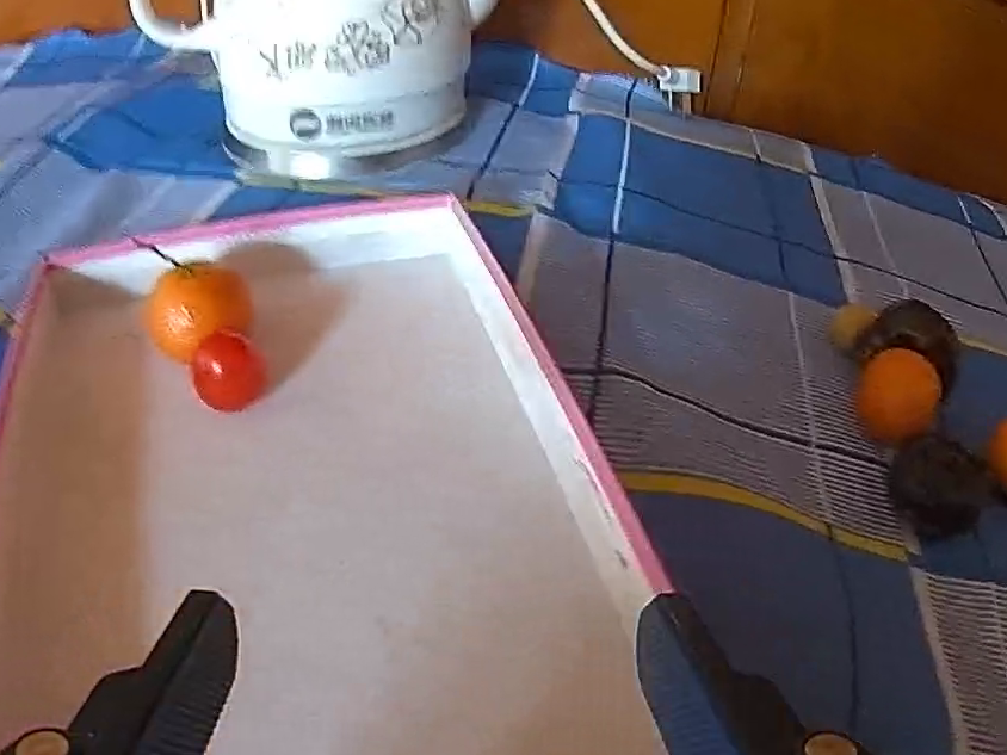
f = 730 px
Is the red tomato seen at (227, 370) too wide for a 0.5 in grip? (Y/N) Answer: Y
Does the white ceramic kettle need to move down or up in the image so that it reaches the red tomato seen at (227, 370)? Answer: Down
